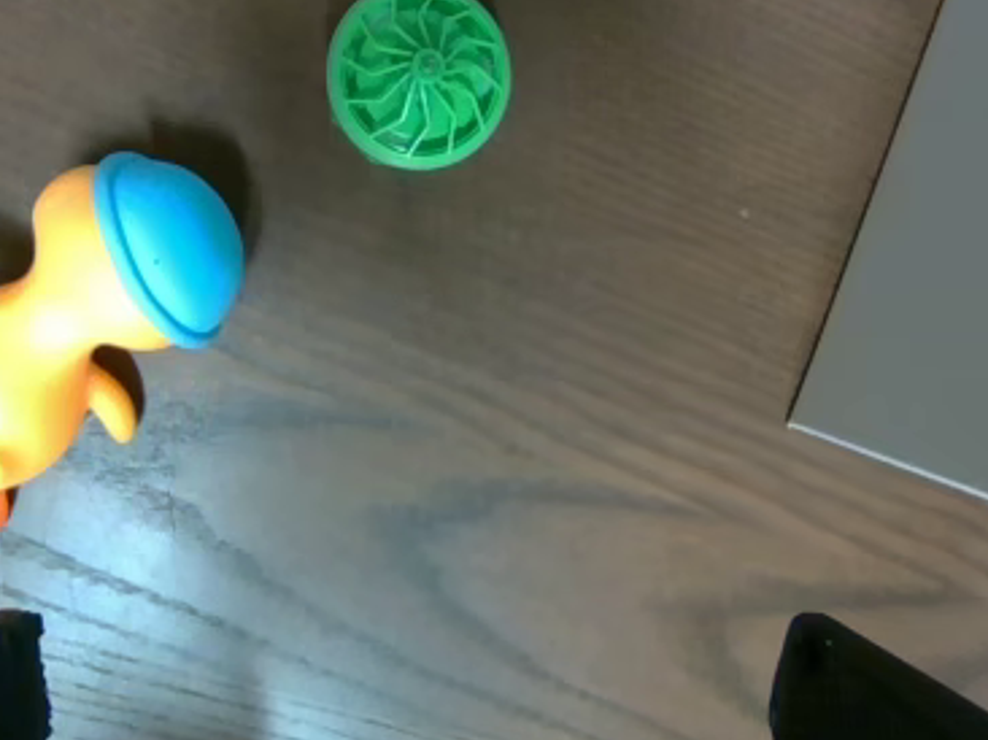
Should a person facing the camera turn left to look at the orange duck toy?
No

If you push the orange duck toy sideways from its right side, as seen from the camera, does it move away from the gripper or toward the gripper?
Away from the gripper

